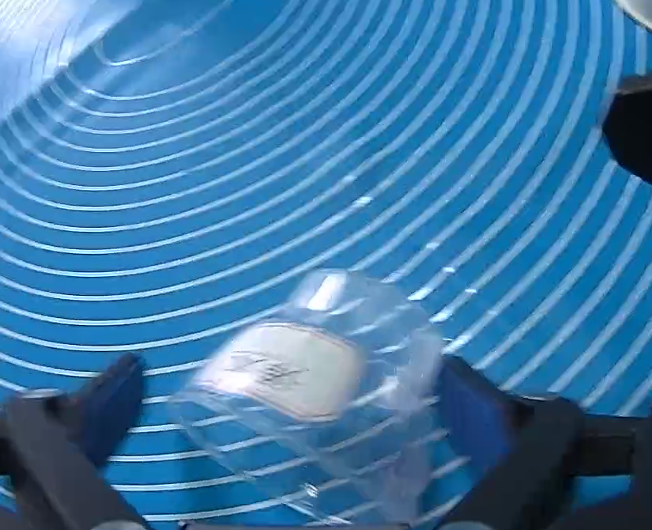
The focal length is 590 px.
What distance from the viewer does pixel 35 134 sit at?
25.8 cm

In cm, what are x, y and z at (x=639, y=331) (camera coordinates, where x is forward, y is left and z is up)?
(15.8, -9.3, -2.1)

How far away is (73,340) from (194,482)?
7.2 cm

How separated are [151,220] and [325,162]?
0.07 metres

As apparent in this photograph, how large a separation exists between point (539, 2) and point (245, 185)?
0.15m

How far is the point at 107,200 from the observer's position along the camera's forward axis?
8.95 inches

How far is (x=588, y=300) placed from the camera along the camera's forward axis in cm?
16.6

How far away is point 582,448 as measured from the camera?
9.0 cm

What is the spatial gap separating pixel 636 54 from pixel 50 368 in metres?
0.25

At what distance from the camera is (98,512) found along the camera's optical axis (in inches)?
2.57

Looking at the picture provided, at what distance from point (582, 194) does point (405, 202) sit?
0.06 metres

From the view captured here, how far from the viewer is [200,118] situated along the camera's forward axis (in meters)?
0.23

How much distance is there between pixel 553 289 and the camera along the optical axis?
170 millimetres

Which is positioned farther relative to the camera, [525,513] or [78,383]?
[78,383]

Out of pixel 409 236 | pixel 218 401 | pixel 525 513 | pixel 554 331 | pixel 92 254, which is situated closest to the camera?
pixel 525 513

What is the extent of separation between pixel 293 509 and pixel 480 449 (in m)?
0.07

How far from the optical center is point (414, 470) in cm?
14.7

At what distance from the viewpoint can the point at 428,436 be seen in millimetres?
147

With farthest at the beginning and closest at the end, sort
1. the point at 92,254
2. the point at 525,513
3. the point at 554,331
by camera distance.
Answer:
the point at 92,254
the point at 554,331
the point at 525,513

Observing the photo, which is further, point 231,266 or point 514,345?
point 231,266

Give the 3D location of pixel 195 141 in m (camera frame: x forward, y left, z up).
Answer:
(0.230, 0.052, 0.049)

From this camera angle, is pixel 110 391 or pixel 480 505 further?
pixel 110 391

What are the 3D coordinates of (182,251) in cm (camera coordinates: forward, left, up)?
(20.8, 5.1, 0.4)
